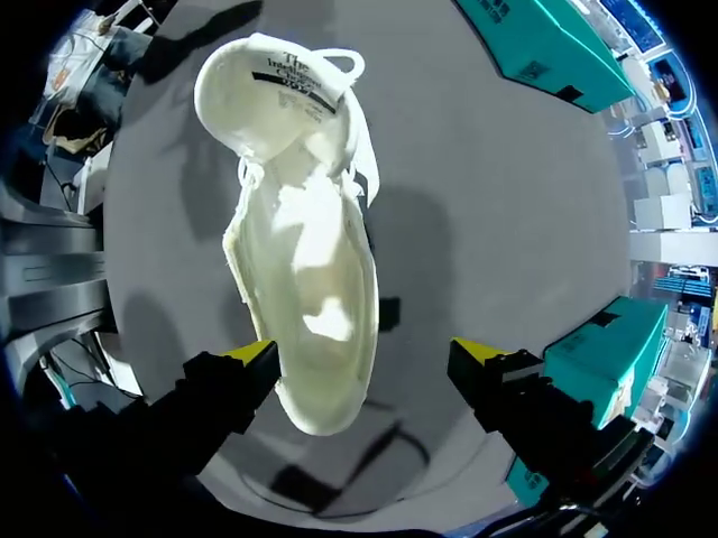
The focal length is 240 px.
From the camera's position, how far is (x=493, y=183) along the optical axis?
23.1 centimetres

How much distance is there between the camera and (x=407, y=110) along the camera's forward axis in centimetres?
21.9

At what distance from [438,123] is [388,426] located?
0.35 meters

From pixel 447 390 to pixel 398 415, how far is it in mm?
63

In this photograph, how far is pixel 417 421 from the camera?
0.769 ft

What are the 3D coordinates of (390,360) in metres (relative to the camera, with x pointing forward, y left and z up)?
(0.228, -0.027, -0.105)

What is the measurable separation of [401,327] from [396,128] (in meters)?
0.20

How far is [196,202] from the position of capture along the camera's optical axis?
0.666ft

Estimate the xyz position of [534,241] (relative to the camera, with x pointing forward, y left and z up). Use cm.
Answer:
(23.8, -21.0, 2.0)

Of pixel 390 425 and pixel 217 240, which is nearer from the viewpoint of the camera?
pixel 217 240

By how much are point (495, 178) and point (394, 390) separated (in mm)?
262

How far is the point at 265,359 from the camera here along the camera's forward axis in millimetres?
89

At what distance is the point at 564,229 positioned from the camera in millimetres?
243

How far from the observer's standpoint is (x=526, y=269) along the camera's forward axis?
9.39 inches

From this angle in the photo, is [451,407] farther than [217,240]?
Yes

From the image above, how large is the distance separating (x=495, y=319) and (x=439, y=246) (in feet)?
0.37

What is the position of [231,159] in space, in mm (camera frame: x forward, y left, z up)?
(206, 138, 102)

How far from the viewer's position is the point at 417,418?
0.23m

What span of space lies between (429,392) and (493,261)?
0.539ft

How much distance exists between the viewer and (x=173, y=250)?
20.2 centimetres

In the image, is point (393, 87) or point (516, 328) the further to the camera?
point (516, 328)
